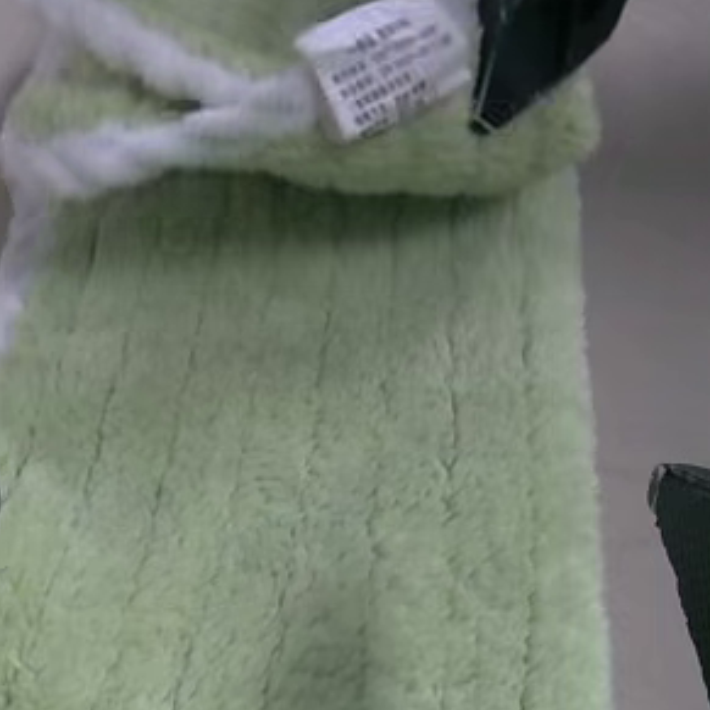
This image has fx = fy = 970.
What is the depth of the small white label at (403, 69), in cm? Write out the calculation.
Actual size ≈ 2.0 cm
Edge pixels: (373, 1), (420, 108)
Size in the image = √((420 − 373)² + (108 − 1)²) = 117 px
Distance from the camera = focal length × actual size / size in the image = 970 × 2.0 / 117 = 16.6 cm
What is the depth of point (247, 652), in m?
0.136
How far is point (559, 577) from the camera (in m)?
0.144
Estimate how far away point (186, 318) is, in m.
0.176
